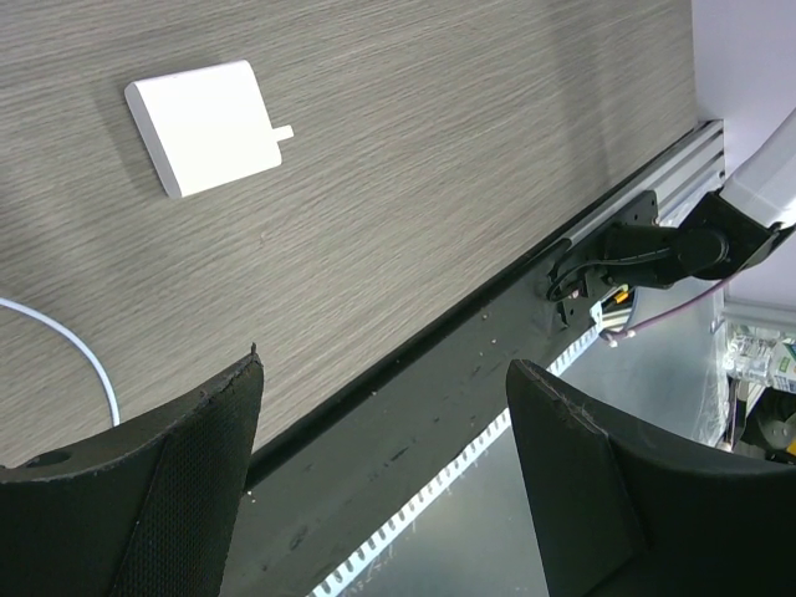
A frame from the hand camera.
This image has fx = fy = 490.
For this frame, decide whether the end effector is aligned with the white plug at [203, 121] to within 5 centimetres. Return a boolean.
False
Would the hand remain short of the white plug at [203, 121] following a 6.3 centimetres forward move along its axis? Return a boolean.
True
